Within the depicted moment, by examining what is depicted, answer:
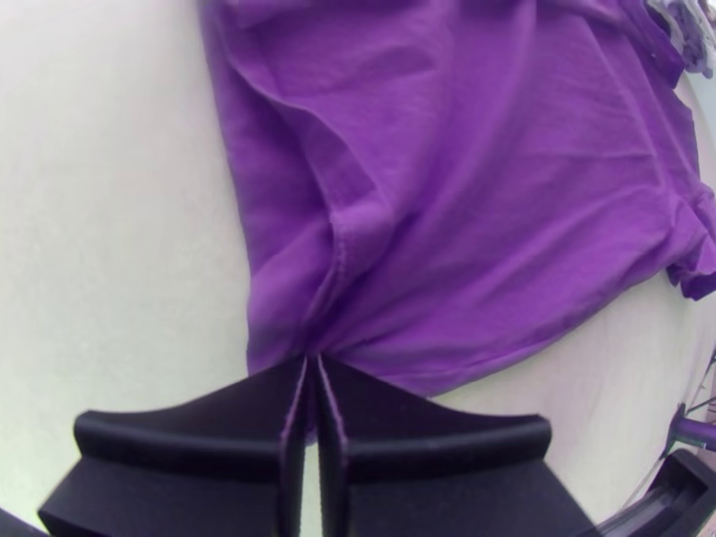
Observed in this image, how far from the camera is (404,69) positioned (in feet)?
0.427

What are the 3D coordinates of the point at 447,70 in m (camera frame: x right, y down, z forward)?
(0.045, -0.092, 0.138)

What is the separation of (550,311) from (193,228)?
16.0cm

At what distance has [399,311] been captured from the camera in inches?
5.03

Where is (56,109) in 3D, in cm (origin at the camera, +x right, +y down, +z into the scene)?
(-12.5, -7.0, 9.1)

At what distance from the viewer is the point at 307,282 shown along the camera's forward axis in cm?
11.3

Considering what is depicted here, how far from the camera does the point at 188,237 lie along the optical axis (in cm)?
10.8

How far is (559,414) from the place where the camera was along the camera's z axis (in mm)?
157

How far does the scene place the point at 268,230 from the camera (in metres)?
0.115

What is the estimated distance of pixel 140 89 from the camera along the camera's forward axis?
0.104 metres

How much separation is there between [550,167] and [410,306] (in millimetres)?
109

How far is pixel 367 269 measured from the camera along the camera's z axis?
12.0cm

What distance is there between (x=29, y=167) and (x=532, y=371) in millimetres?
248

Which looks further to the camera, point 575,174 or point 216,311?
point 575,174

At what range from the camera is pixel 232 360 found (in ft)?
0.363

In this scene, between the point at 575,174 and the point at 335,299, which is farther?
the point at 575,174

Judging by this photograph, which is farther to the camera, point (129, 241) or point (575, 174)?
point (575, 174)

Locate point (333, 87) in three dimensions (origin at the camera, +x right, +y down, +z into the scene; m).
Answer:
(-0.008, -0.073, 0.124)

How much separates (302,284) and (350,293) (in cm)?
1.7

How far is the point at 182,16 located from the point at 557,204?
0.203 meters

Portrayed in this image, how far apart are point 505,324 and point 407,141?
0.088 m
